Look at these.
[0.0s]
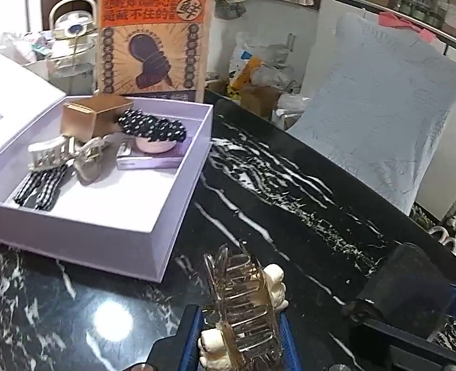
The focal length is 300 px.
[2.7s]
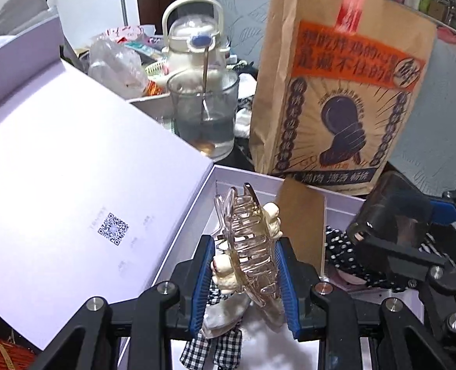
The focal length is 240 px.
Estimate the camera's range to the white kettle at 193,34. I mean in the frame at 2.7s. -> approx. 11.2 in
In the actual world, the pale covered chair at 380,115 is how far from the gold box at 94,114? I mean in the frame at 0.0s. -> approx. 30.4 in
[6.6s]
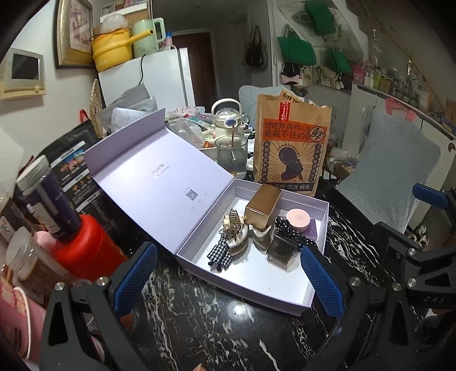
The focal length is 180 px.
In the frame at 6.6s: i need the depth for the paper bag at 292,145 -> approx. 13.2 in
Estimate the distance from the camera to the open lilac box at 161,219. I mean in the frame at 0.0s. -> approx. 8.7 in
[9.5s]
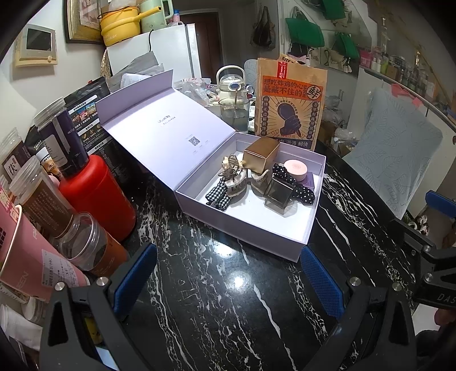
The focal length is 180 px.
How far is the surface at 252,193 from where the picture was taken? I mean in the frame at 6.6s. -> approx. 15.9 in
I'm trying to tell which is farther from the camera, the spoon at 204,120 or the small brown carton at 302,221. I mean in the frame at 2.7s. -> the spoon
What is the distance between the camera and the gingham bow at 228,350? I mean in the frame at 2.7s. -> approx. 6.3 in
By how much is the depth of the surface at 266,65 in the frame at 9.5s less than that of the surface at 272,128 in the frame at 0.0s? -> 7.5 in
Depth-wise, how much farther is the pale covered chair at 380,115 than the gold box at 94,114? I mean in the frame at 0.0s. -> approx. 19.5 in
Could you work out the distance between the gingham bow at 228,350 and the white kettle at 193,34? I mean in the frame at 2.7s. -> approx. 14.6 in
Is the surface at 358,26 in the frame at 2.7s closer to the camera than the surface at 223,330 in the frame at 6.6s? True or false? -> true
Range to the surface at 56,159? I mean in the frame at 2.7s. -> approx. 6.2 in
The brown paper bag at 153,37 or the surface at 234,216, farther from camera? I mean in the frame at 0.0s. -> the brown paper bag at 153,37
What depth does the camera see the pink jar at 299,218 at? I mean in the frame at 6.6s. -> approx. 12.6 in
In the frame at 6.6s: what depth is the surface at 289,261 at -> approx. 11.5 in
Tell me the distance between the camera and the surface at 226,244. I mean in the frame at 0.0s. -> approx. 10.7 in
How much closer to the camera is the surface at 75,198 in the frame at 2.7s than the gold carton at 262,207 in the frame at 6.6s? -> 5.8 in
